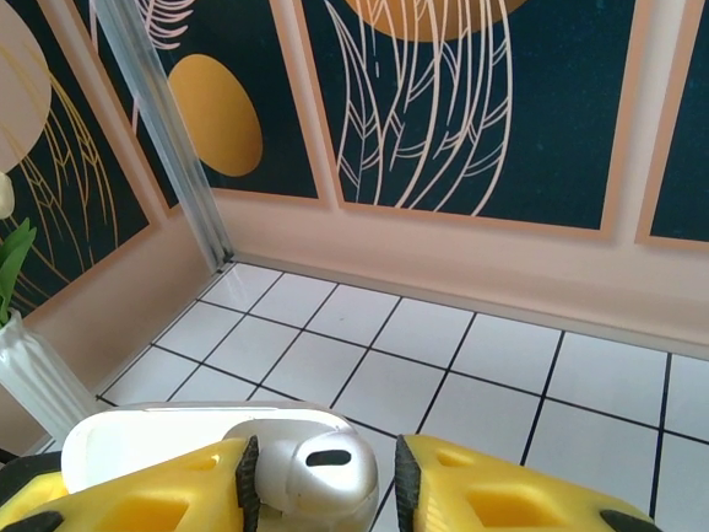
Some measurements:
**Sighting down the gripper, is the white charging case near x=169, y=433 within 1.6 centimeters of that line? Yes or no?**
no

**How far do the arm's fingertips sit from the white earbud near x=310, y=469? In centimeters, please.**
0.6

